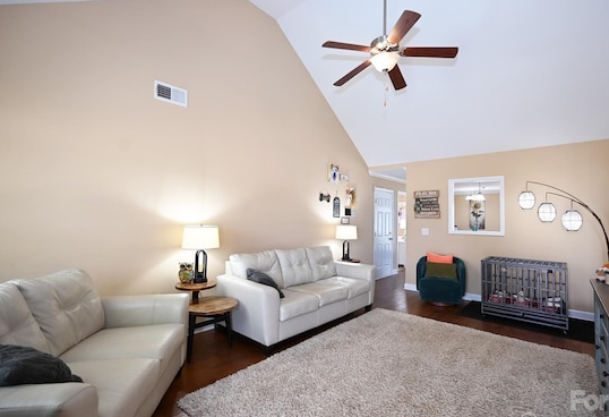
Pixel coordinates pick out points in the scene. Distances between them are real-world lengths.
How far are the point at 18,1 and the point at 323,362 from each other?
12.9 ft

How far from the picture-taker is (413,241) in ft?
18.1

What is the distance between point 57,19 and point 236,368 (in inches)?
135

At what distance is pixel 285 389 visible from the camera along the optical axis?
227 centimetres

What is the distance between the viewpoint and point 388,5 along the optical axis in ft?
11.0

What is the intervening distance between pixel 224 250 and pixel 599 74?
4.94 m

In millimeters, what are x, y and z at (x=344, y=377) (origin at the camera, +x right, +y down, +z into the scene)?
(347, 1420, 2401)

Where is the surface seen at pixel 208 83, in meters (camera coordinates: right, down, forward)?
(-1.16, -1.54, 3.68)

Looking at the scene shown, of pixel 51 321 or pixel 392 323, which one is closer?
pixel 51 321

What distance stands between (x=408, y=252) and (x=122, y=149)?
486 centimetres

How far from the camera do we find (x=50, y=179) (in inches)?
104

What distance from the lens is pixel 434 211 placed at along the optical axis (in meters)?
5.23

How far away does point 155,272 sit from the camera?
3.22 metres

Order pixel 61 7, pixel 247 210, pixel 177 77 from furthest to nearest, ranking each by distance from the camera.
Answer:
pixel 247 210 > pixel 177 77 > pixel 61 7

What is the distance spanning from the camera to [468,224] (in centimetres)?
514

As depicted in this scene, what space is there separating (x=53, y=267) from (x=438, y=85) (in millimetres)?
4832

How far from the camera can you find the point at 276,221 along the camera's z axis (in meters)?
4.44

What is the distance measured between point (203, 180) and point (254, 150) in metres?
0.89

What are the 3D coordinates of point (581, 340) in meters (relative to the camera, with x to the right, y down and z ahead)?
(3.17, 1.51, 3.07)

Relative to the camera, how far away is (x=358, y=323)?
364cm

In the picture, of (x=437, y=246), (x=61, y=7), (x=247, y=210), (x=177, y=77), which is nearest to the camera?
(x=61, y=7)

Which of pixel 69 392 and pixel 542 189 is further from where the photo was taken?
pixel 542 189

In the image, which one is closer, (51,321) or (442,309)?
(51,321)
